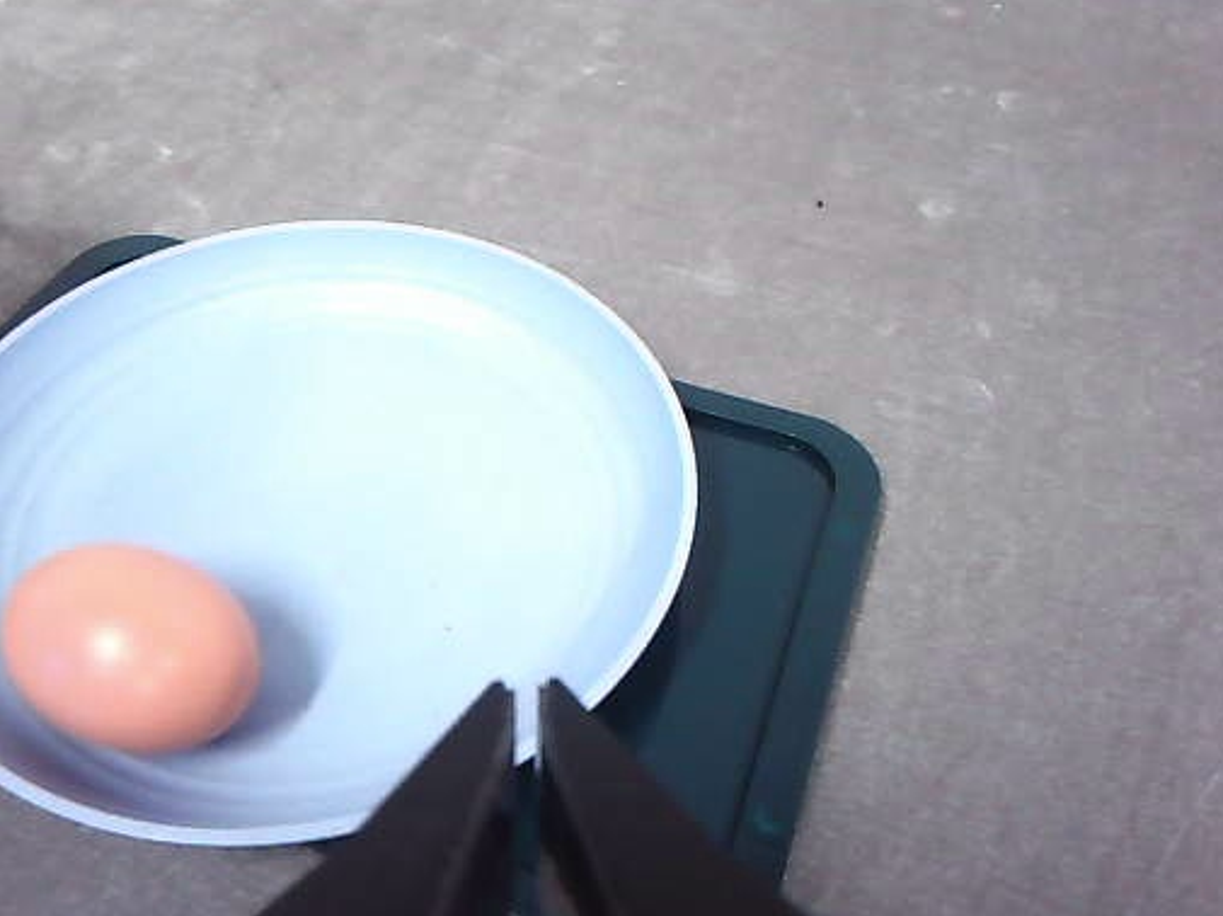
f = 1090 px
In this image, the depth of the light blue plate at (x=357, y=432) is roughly 31.5 centimetres.
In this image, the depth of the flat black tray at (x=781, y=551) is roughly 29.2 centimetres.
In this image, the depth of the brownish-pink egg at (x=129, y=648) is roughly 22.6 centimetres.
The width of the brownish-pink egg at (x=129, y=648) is 5.3 centimetres.
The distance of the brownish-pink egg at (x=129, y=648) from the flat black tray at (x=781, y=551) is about 16.4 centimetres.
